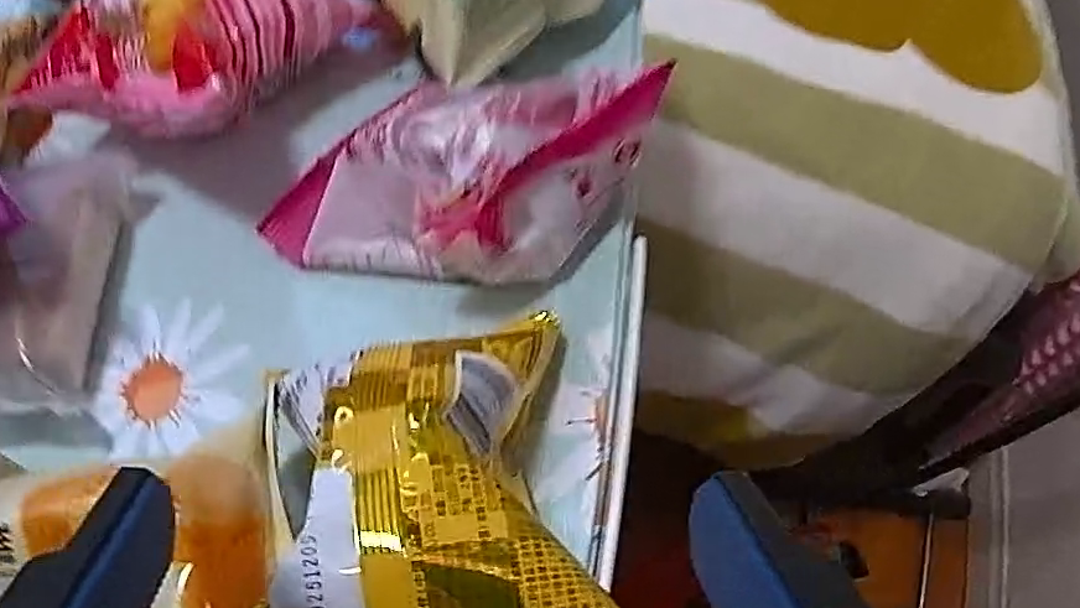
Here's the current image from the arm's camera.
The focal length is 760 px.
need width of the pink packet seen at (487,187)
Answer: approx. 5.5 centimeters
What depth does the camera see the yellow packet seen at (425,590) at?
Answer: approx. 13.5 centimeters
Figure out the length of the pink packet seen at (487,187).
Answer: approx. 11.1 centimeters
